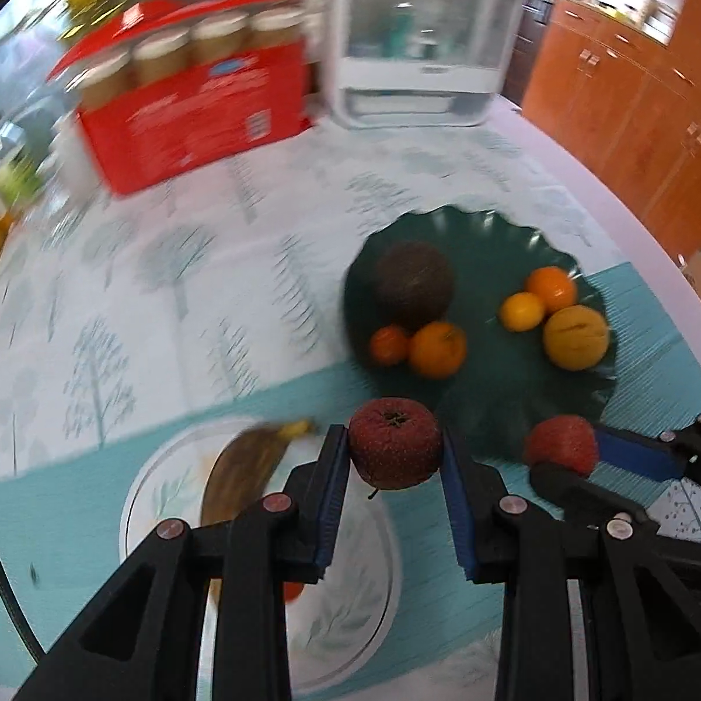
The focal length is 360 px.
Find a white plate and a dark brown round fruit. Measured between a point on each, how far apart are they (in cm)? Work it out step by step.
White plate: pixel (340, 618), depth ≈ 18.1 cm
Dark brown round fruit: pixel (396, 439), depth ≈ 10.9 cm
Difference in the image plane ≈ 15.0 cm
Depth difference = 18.1 - 10.9 = 7.2 cm
Straight-line distance = sqrt(difference in the image plane^2 + depth difference^2) = sqrt(15.0^2 + 7.2^2) = 16.6 cm
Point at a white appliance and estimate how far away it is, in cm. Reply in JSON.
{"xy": [441, 70], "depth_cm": 36.3}
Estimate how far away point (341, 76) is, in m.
0.354
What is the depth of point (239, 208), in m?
0.341
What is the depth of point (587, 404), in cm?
25.0
